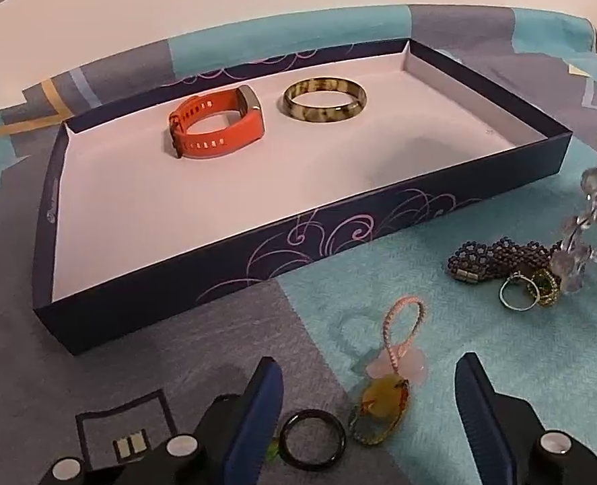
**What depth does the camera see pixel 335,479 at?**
119 mm

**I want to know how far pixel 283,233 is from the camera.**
166 mm

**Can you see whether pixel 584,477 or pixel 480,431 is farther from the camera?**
pixel 480,431

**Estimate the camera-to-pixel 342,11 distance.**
376 mm

